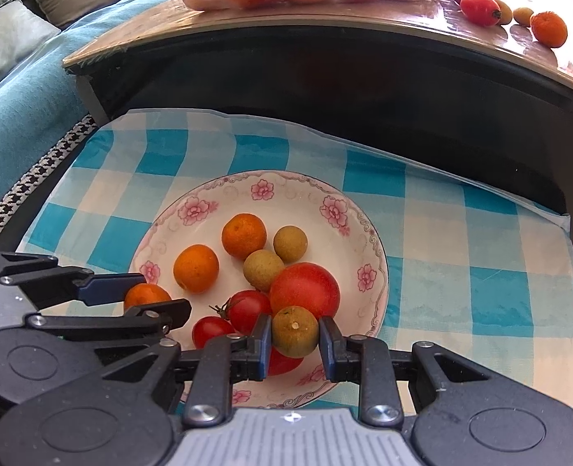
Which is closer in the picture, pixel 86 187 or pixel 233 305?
pixel 233 305

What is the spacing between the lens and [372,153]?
256mm

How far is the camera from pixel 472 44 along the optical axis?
0.140m

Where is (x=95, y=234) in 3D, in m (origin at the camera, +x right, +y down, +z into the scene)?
(-0.197, -0.001, 0.273)

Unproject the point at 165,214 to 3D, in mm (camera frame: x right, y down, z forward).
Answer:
(-98, -16, 236)

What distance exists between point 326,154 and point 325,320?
7.40 inches

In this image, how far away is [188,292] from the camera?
22.4 cm

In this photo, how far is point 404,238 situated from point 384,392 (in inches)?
7.46

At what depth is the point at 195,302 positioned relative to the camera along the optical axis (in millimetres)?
220

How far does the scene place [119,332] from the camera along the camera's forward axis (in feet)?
0.377

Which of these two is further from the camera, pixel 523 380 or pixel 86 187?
pixel 86 187

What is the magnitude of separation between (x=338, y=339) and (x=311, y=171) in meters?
0.202

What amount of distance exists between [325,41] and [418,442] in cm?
22.3

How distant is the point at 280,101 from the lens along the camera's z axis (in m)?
0.255

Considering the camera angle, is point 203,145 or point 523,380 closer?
point 523,380

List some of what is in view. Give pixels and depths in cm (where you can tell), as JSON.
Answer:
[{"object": "tangerine", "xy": [550, 29]}, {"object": "dark curved table", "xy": [371, 60], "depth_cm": 19.5}, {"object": "teal sofa", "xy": [14, 101]}, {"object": "brown-green longan", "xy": [294, 331], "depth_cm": 13.1}, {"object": "big tomato", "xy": [304, 288], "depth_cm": 17.6}]

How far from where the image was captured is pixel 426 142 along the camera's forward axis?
0.237 meters

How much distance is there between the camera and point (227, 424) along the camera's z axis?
0.052 metres
